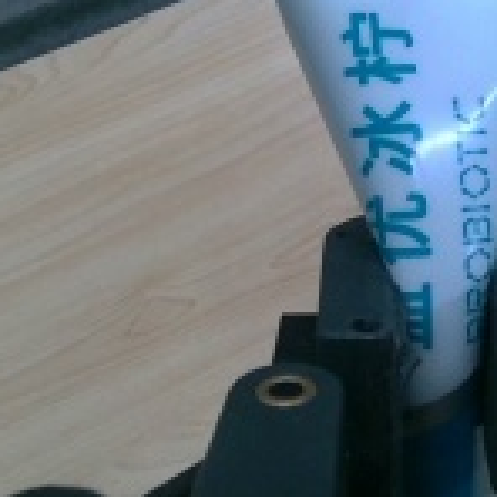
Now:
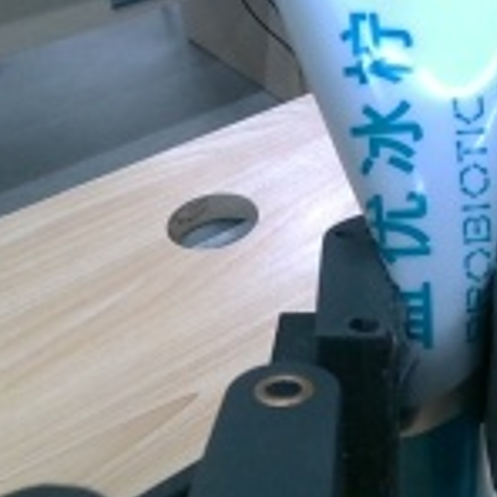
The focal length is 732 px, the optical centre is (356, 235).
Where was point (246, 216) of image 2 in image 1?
out of view
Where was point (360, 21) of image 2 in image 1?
moved
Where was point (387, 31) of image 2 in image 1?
moved
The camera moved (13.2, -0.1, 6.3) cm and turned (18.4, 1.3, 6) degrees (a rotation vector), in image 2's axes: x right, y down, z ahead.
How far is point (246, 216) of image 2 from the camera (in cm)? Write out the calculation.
Same point in image 1: out of view, so can't triangulate
Estimated depth ≈ 39.9 cm
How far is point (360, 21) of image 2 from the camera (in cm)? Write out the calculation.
Same point in image 1: it moved, so can't triangulate
Estimated depth ≈ 8.1 cm
